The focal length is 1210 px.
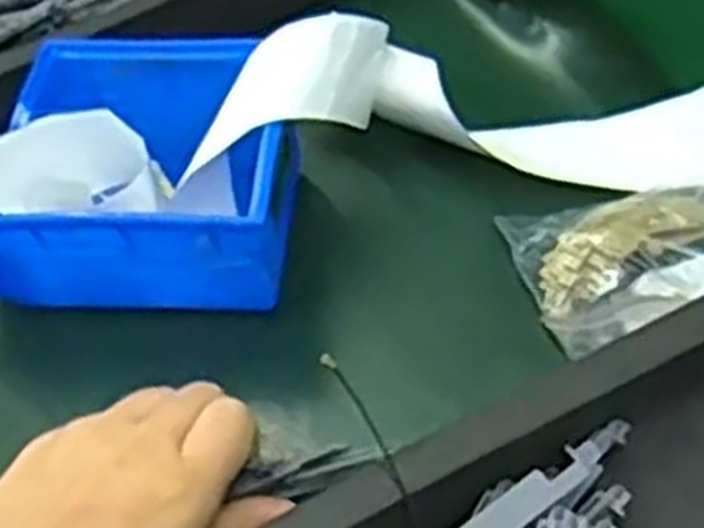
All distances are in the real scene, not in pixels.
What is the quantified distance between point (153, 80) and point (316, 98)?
0.080 metres

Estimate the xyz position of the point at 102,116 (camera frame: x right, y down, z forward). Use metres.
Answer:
(-0.112, -0.066, 0.551)

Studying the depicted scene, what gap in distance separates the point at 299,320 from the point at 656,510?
0.265 meters

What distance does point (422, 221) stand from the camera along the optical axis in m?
0.551

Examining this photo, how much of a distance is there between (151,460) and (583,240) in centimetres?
20.0

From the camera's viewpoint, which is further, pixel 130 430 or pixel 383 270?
pixel 383 270

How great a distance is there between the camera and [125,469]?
428mm

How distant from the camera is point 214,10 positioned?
2.068 ft

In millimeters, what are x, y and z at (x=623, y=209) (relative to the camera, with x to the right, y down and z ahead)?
(116, -23, 518)

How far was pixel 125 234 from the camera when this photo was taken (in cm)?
49.7

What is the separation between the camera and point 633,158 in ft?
1.828

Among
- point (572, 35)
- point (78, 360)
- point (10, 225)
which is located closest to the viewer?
point (10, 225)

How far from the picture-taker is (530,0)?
0.635 metres

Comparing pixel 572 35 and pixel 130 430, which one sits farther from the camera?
pixel 572 35

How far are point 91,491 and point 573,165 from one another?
0.271 m

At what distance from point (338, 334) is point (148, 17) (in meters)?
0.203

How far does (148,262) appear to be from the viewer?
0.507m

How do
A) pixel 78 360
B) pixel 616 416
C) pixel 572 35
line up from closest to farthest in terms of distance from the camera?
pixel 616 416 → pixel 78 360 → pixel 572 35

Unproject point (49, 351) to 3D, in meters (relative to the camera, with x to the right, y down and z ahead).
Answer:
(-0.136, 0.039, 0.549)

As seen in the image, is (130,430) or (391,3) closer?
(130,430)

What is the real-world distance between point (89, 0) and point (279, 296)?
8.11 inches

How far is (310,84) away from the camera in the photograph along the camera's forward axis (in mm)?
532

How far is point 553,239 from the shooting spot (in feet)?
1.721
